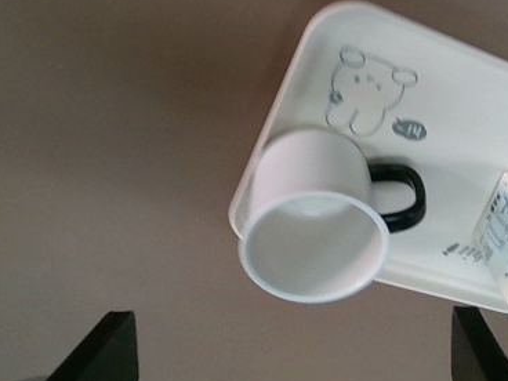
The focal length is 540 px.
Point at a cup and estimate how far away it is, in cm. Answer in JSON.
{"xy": [314, 231], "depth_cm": 43.0}
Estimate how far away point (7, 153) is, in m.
0.388
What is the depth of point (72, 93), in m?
0.369
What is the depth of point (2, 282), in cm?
44.7
